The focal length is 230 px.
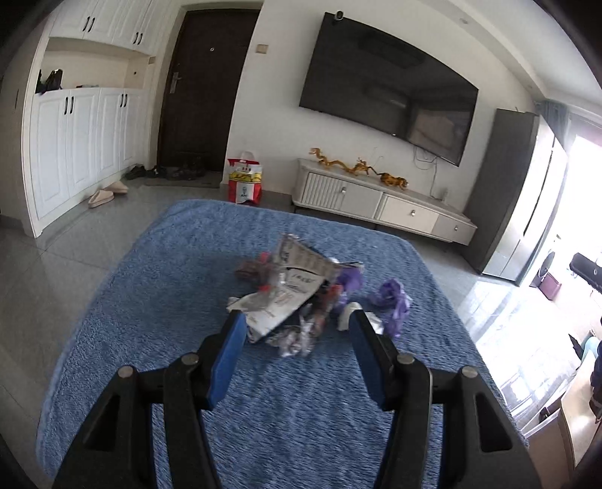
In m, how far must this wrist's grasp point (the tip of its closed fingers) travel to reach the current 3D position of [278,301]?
0.134

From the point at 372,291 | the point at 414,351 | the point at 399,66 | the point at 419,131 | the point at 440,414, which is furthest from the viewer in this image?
the point at 419,131

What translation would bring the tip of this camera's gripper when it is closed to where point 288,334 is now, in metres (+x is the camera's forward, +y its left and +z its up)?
(0.103, 0.009, -0.051)

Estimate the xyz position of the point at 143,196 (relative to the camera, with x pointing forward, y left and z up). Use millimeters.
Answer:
(1518, 1238, 461)

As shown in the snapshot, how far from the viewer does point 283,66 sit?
1306 mm

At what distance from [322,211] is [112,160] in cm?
200.3

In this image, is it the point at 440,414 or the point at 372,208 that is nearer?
the point at 440,414

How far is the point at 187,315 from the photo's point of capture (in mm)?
246

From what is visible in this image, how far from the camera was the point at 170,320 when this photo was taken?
9.11 inches

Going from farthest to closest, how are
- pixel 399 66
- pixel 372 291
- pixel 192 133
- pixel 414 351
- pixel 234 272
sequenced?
pixel 192 133 > pixel 399 66 > pixel 372 291 > pixel 234 272 > pixel 414 351

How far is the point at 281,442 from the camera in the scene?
15.1cm

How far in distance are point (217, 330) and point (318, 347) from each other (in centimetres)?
11.7

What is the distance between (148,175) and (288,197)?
1433mm

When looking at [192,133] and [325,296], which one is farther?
[192,133]

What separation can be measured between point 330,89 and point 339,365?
174.9 centimetres

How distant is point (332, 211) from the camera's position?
1.661 metres

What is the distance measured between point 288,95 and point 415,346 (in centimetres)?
176.2

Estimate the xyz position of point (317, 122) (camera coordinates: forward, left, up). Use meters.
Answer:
(1.545, -0.147, 0.988)

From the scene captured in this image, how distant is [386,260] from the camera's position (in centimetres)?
46.6

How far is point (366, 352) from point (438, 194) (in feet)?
7.663

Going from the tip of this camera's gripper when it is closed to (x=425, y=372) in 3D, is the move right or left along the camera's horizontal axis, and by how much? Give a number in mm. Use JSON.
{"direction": "right", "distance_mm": 45}

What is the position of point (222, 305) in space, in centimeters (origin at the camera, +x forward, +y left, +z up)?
(27.5, 9.4, -6.5)

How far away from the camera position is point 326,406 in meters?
0.190

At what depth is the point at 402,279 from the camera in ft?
1.373

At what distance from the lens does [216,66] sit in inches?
66.34

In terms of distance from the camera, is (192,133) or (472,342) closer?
(472,342)

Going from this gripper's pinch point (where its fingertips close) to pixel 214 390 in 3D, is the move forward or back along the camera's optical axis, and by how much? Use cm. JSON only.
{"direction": "back", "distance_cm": 6.6}
